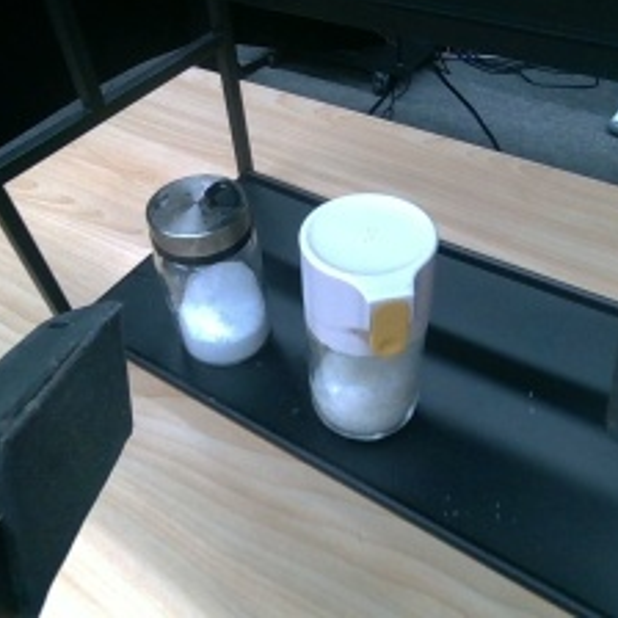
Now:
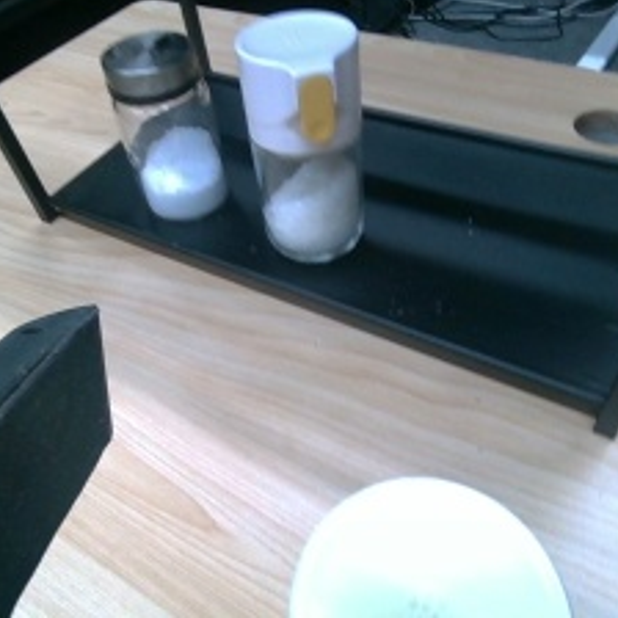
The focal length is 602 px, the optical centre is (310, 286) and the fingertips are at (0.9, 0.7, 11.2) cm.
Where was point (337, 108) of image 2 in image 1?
[411, 323]
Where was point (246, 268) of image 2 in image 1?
[289, 441]
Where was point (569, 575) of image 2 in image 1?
out of view
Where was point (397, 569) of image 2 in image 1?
out of view
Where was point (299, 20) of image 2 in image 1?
[373, 205]
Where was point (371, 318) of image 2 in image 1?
[423, 521]
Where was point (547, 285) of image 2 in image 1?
out of view
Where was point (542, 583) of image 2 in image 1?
out of view
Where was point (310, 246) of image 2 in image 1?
[360, 428]
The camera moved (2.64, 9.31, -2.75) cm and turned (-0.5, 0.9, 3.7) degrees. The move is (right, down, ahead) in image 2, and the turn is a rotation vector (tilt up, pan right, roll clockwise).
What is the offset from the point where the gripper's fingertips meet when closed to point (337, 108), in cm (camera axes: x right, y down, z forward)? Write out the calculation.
Same point in image 1: (411, 323)
Lens distortion: small
With the camera's turn undone = (411, 323) rotated by (0.5, -0.9, -3.7) degrees = (403, 311)
Shift in y = 311 - 108 = 203 px
Pixels from centre = 311 - 286 = 25 px
Depth = (focal length · move down - pixels from centre · move ahead) / shift = (602 · 9.31 - 25 · (-2.75)) / 203 = (5604.62 - (-68.75)) / 203 = 5673.37 / 203 = 27.9 cm
Right of the camera = (x - centre x) · depth / focal length = (337 - 310) · 27.9 / 602 = 1.3 cm
Down from the camera = (y - centre y) · depth / focal length = (108 - 286) · 27.9 / 602 = -8.2 cm
Offset = (right, down, depth) - fingertips = (1.3, -8.2, 27.9) - (0.9, 0.7, 11.2) = (0.4, -8.9, 16.7) cm
Between the fingers? no
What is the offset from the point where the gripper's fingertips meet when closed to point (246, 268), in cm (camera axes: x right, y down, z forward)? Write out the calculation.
Same point in image 1: (289, 441)
Lens distortion: small
With the camera's turn undone = (289, 441) rotated by (0.5, -0.9, -3.7) degrees = (289, 437)
Shift in y = 437 - 268 = 169 px
Pixels from centre = 437 - 286 = 151 px
Depth = (focal length · move down - pixels from centre · move ahead) / shift = (602 · 9.31 - 151 · (-2.75)) / 169 = (5604.62 - (-415.25)) / 169 = 6019.87 / 169 = 35.6 cm
Right of the camera = (x - centre x) · depth / focal length = (246 - 310) · 35.6 / 602 = -3.8 cm
Down from the camera = (y - centre y) · depth / focal length = (268 - 286) · 35.6 / 602 = -1.1 cm
Offset = (right, down, depth) - fingertips = (-3.8, -1.1, 35.6) - (0.9, 0.7, 11.2) = (-4.7, -1.8, 24.4) cm
Between the fingers? no
